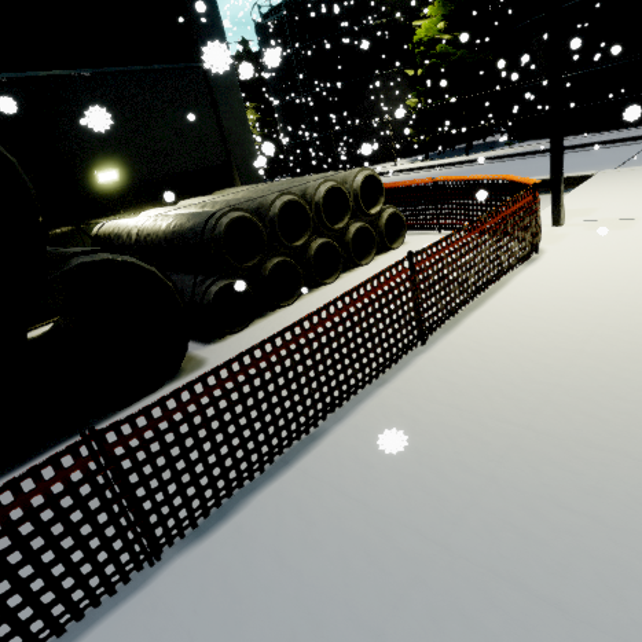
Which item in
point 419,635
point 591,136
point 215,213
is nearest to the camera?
point 419,635

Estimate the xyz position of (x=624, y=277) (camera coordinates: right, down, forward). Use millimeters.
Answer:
(3882, -563, 5457)

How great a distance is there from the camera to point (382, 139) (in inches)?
1305

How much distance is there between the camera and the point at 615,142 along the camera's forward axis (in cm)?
1744

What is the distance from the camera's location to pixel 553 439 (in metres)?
3.19

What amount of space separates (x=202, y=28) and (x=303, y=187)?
23.6 feet

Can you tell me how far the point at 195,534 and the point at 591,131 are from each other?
87.5 feet

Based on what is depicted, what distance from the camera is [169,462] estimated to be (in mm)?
2971

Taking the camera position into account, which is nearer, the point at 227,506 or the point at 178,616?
the point at 178,616

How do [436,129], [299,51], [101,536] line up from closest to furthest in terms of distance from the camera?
[101,536] < [436,129] < [299,51]

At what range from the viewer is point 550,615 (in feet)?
6.96

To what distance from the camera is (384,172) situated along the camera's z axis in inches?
1019

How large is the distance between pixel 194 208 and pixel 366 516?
7915mm

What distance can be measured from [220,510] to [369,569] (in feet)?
4.19

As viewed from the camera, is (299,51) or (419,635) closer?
(419,635)

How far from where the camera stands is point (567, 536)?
97.2 inches

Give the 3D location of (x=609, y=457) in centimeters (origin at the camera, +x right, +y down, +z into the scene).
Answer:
(196, 92, 290)

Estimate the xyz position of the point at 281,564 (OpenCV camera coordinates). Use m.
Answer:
(-0.25, 1.53, 2.78)

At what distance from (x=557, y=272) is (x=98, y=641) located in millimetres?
6298

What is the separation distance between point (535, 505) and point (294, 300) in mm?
5685

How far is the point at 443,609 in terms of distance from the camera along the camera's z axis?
2274 mm

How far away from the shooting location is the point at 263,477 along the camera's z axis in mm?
3552
